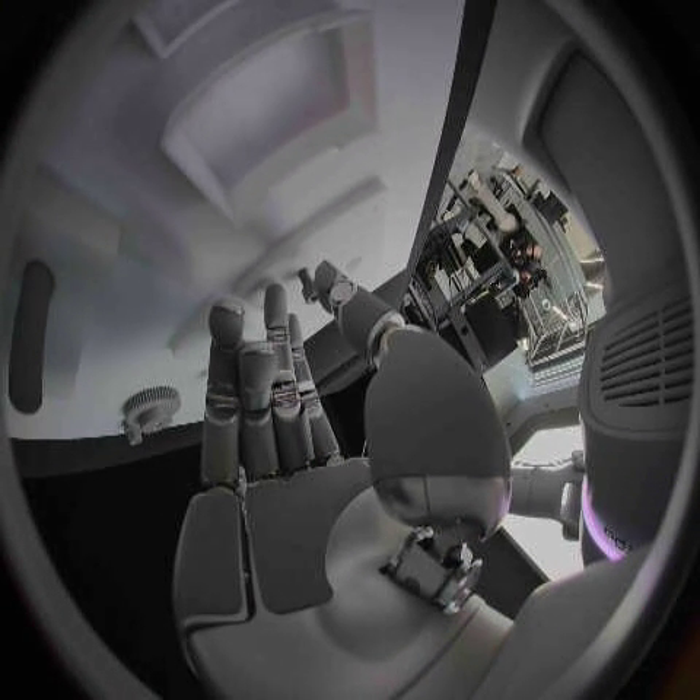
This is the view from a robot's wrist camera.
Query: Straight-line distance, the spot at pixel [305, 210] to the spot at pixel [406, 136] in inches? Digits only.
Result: 2.8
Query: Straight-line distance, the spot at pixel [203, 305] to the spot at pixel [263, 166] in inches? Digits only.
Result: 3.2
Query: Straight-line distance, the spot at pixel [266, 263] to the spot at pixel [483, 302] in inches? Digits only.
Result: 50.8
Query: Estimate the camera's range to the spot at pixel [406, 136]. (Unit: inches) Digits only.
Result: 3.3
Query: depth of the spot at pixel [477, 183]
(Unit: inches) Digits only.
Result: 56.5
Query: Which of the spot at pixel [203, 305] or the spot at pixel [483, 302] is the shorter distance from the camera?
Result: spot at pixel [203, 305]
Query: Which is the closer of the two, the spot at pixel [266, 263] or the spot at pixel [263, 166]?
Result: spot at pixel [263, 166]
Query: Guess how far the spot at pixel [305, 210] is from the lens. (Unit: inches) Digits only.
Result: 3.9
